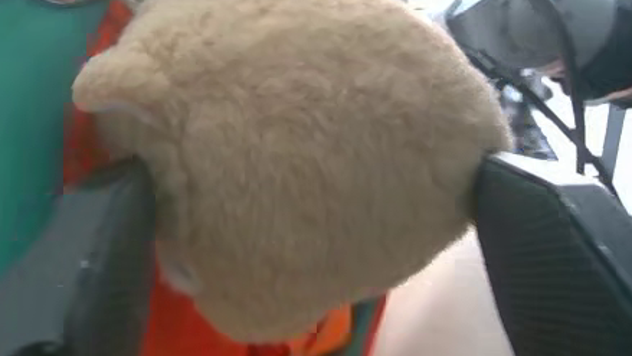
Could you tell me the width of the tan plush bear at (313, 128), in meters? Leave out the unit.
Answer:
0.068
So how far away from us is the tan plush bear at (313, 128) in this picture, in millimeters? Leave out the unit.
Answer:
88
